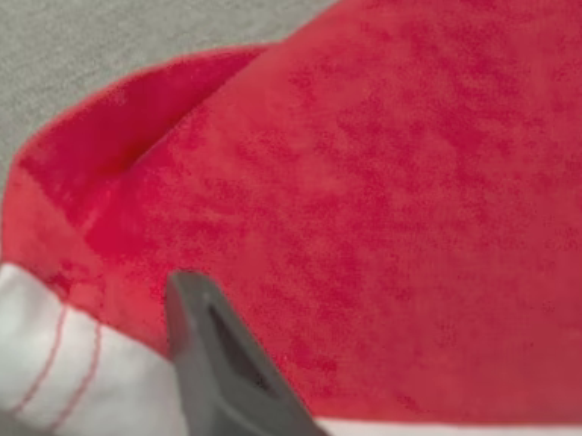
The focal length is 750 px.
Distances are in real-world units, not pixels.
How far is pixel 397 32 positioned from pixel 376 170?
23mm

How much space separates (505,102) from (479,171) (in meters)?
0.011

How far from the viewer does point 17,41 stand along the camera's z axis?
0.588 ft

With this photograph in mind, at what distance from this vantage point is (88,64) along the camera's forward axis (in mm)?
172

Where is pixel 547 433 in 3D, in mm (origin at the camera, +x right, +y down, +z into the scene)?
(32, 28, 110)

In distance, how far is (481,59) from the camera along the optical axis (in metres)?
0.121

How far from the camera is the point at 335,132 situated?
11.7 centimetres

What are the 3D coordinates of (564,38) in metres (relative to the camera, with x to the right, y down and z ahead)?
(0.036, -0.025, 0.120)

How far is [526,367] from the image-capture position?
0.360 ft

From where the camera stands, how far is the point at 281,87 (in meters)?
0.120

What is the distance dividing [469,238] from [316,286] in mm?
21

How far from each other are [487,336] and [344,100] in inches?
1.52

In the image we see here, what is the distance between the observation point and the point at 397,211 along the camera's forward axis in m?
0.114

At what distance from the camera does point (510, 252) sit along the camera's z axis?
0.112 m

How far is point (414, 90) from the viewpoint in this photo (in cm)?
12.0

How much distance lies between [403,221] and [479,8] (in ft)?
0.114

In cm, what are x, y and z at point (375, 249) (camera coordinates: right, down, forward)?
(1.1, 0.4, 11.2)
